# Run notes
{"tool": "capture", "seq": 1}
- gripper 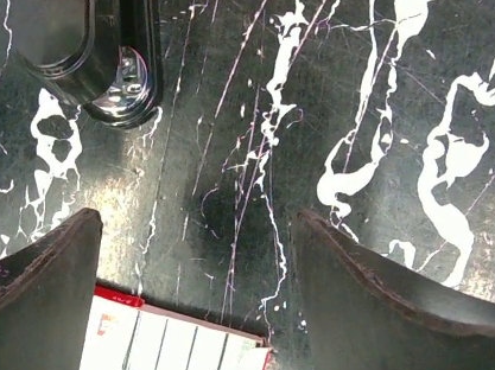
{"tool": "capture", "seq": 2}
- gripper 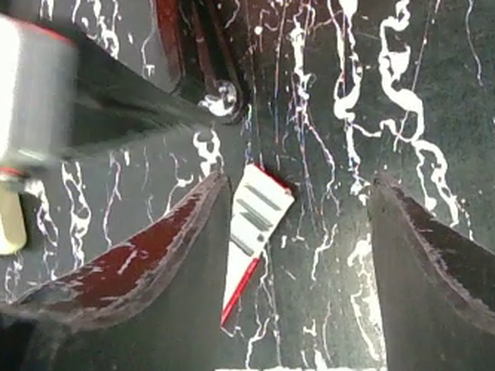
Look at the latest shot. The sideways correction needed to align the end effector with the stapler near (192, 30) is 8.6 centimeters to the left.
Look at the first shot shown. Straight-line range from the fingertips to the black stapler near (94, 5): 7.4 centimeters.
